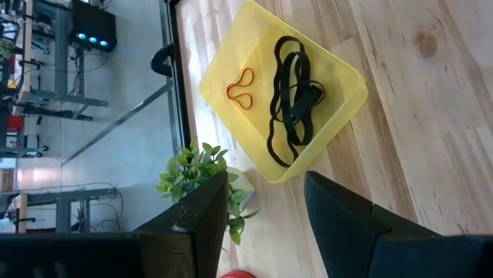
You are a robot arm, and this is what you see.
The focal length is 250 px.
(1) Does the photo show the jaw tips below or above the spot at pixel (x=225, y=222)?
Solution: Above.
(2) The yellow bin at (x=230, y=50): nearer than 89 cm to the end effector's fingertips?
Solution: Yes.
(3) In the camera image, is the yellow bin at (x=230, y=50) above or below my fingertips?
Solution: Above.
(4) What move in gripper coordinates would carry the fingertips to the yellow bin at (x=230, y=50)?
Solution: 4.4 cm to the left, 5.5 cm up, 39.7 cm forward.
